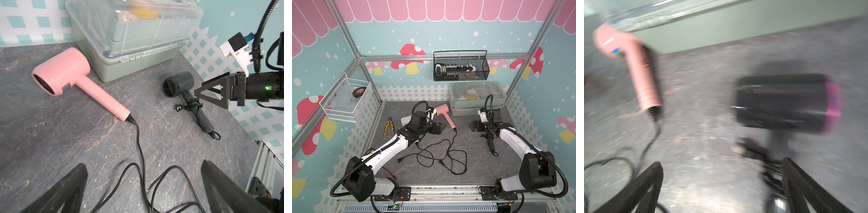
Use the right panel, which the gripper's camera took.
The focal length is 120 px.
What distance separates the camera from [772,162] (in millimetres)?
173

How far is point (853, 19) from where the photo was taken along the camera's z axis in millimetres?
205

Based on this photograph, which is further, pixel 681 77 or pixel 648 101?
pixel 681 77

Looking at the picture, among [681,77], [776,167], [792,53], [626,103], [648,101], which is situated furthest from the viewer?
[626,103]

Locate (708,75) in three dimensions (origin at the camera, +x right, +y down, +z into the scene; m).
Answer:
(-0.038, -0.062, 0.251)

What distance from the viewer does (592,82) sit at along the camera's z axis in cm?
33.8

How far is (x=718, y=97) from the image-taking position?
0.239 meters

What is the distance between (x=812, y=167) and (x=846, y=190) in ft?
0.148

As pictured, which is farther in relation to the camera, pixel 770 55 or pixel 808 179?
pixel 770 55

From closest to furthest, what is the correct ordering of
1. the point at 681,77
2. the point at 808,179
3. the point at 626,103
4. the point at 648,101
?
the point at 808,179 < the point at 648,101 < the point at 681,77 < the point at 626,103

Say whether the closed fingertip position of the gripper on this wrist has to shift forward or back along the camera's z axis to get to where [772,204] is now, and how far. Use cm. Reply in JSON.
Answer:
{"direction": "forward", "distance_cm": 6.9}

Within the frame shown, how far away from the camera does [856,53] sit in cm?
19.7

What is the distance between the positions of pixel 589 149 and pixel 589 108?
0.108 metres

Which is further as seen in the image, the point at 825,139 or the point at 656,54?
the point at 656,54

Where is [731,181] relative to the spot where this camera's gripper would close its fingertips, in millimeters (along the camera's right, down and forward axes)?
(14, 73, 113)

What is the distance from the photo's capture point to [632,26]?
0.561 feet

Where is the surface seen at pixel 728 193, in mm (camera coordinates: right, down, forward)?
(3, 139, 208)

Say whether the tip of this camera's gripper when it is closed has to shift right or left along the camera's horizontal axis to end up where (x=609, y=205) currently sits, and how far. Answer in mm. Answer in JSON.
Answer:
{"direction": "left", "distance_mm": 47}

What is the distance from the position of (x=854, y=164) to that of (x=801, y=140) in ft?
0.222

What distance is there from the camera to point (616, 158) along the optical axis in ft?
0.895

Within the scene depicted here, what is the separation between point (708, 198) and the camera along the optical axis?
21.4 cm

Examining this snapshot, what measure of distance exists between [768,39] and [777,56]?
39 millimetres

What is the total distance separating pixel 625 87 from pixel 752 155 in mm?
352

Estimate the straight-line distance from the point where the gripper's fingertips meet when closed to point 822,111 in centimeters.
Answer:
12.2

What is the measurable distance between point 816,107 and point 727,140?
142mm

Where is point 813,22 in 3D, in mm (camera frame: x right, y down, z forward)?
(147, -133, 205)

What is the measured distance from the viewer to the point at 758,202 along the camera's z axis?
196 millimetres
